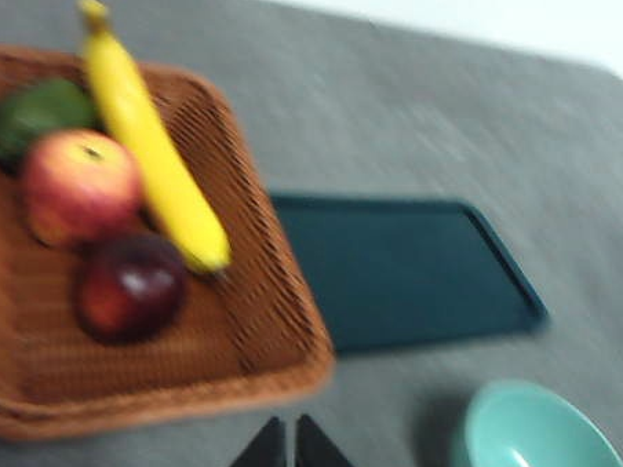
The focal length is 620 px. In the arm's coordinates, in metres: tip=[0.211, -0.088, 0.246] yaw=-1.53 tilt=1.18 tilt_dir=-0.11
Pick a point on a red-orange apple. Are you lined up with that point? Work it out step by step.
Red-orange apple: pixel (77, 185)
Going straight down, the gripper lands: below the image
Offset right in the image ≈ -0.082 m
Offset up in the image ≈ 0.230 m
Image right, in the arm's axes = (cos(yaw), sin(yaw)) = (cos(-1.53), sin(-1.53)) = (0.041, -0.999)
Image up, in the arm's axes = (-sin(yaw), cos(yaw)) = (0.999, 0.041)
Move = offset right × image right + offset up × image up = -0.082 × (0.041, -0.999) + 0.230 × (0.999, 0.041) = (0.226, 0.091) m
Goal = tip + move = (0.211, -0.088) + (0.226, 0.091) = (0.437, 0.003) m
Distance to move = √(0.226² + 0.091²) = 0.244 m
Lined up (within 0.02 m)? 0.244 ≥ 0.02, so no
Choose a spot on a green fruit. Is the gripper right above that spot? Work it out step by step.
Green fruit: pixel (37, 117)
Going straight down, the gripper lands: below the image
Offset right in the image ≈ -0.119 m
Offset up in the image ≈ 0.291 m
Image right, in the arm's axes = (cos(yaw), sin(yaw)) = (cos(-1.53), sin(-1.53)) = (0.041, -0.999)
Image up, in the arm's axes = (-sin(yaw), cos(yaw)) = (0.999, 0.041)
Move = offset right × image right + offset up × image up = -0.119 × (0.041, -0.999) + 0.291 × (0.999, 0.041) = (0.286, 0.131) m
Goal = tip + move = (0.211, -0.088) + (0.286, 0.131) = (0.497, 0.043) m
Distance to move = √(0.286² + 0.131²) = 0.315 m
Lined up (within 0.02 m)? 0.315 ≥ 0.02, so no
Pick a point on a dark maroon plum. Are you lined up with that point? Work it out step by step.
Dark maroon plum: pixel (131, 285)
Going straight down, the gripper lands: below the image
Offset right in the image ≈ -0.039 m
Offset up in the image ≈ 0.174 m
Image right, in the arm's axes = (cos(yaw), sin(yaw)) = (cos(-1.53), sin(-1.53)) = (0.041, -0.999)
Image up, in the arm's axes = (-sin(yaw), cos(yaw)) = (0.999, 0.041)
Move = offset right × image right + offset up × image up = -0.039 × (0.041, -0.999) + 0.174 × (0.999, 0.041) = (0.172, 0.046) m
Goal = tip + move = (0.211, -0.088) + (0.172, 0.046) = (0.383, -0.042) m
Distance to move = √(0.172² + 0.046²) = 0.178 m
Lined up (within 0.02 m)? 0.178 ≥ 0.02, so no
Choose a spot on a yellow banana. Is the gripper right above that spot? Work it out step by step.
Yellow banana: pixel (150, 153)
Going straight down, the gripper lands: below the image
Offset right in the image ≈ -0.048 m
Offset up in the image ≈ 0.298 m
Image right, in the arm's axes = (cos(yaw), sin(yaw)) = (cos(-1.53), sin(-1.53)) = (0.041, -0.999)
Image up, in the arm's axes = (-sin(yaw), cos(yaw)) = (0.999, 0.041)
Move = offset right × image right + offset up × image up = -0.048 × (0.041, -0.999) + 0.298 × (0.999, 0.041) = (0.296, 0.060) m
Goal = tip + move = (0.211, -0.088) + (0.296, 0.060) = (0.507, -0.028) m
Distance to move = √(0.296² + 0.060²) = 0.302 m
Lined up (within 0.02 m)? 0.302 ≥ 0.02, so no
